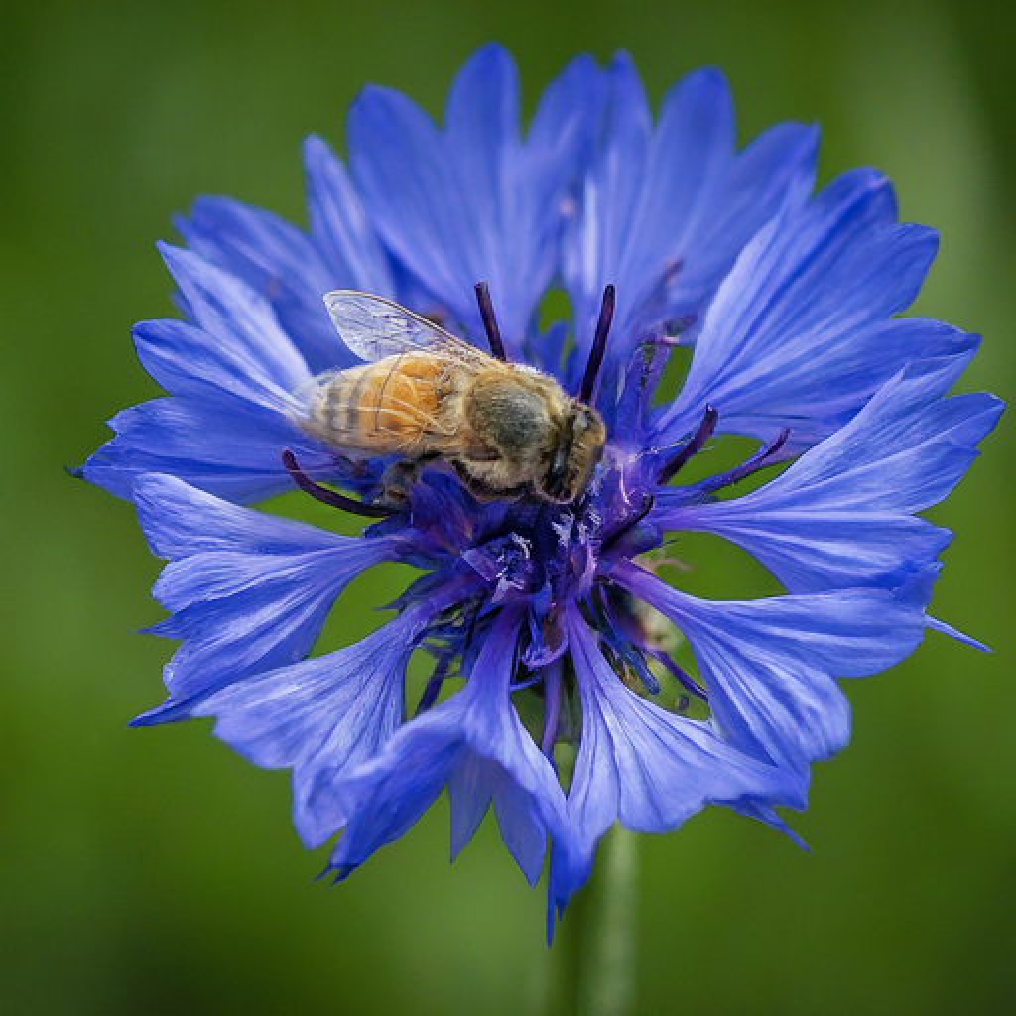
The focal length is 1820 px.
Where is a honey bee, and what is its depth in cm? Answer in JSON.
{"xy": [449, 405], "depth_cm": 7.8}
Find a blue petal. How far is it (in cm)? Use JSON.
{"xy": [858, 491], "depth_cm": 7.5}
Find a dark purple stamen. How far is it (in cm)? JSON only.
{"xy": [598, 346], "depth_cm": 8.4}
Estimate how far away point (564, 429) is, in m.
0.077
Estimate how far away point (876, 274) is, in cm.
8.1
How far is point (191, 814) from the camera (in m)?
0.103
